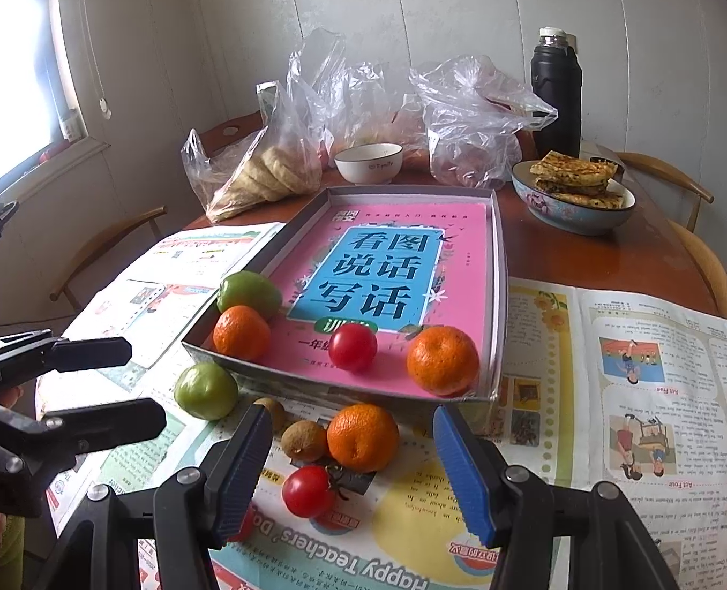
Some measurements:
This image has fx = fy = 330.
Q: Please report the distance between the lens and the surface at (407, 421). No need to be exact. Tell me briefly.
A: The depth is 183 mm.
Q: camera to the surface at (285, 564) distance pls
No need to be exact. Tell me briefly.
A: 127 mm, roughly.
Q: Answer this for the image: the surface at (567, 547) closer to the camera than the surface at (189, 462)?
A: yep
Q: How much distance lies between the surface at (407, 421) and the surface at (189, 462), point to point? No need to be exact. Tell me briefly.
A: 152 mm
Q: The surface at (210, 113) is further than the surface at (582, 448) by how much? No need to be exact. Tell me briefly.
A: The surface at (210, 113) is 1041 mm farther back.
Q: Tell me the distance from the viewpoint to the surface at (201, 119). No need to be exact. Tell me briefly.
A: 1160 mm or so.
